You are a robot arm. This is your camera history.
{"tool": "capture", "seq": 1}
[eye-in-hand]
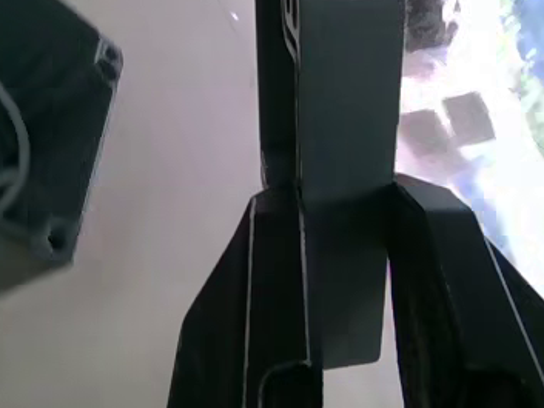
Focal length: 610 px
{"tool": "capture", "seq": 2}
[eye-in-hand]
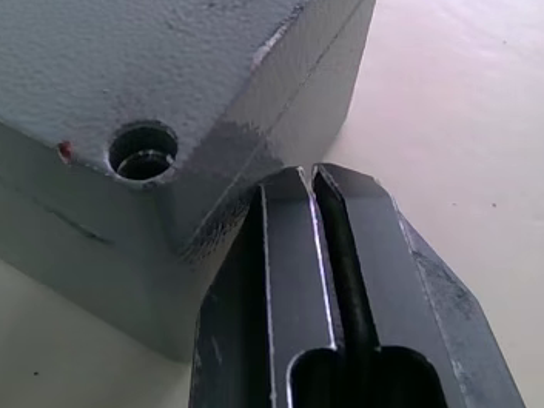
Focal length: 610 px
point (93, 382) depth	10.4 cm.
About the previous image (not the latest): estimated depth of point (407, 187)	9.2 cm.
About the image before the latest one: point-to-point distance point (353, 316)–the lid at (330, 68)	4.3 cm.
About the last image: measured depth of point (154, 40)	7.3 cm.
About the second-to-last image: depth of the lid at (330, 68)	8.4 cm.
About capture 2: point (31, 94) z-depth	6.7 cm.
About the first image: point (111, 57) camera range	16.8 cm.
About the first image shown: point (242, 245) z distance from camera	8.2 cm.
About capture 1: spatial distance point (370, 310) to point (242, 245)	3.2 cm.
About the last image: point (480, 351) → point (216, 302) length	3.1 cm.
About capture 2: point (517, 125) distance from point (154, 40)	9.8 cm.
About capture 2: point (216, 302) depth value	7.5 cm.
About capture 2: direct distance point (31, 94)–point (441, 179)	9.0 cm.
